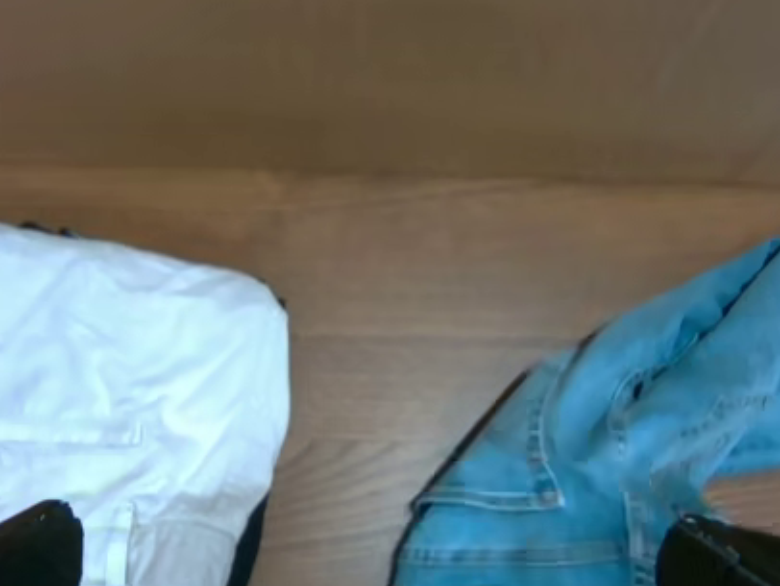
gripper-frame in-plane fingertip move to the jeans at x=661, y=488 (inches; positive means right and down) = [7.6, 8.4]
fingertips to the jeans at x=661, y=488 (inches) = 15.1
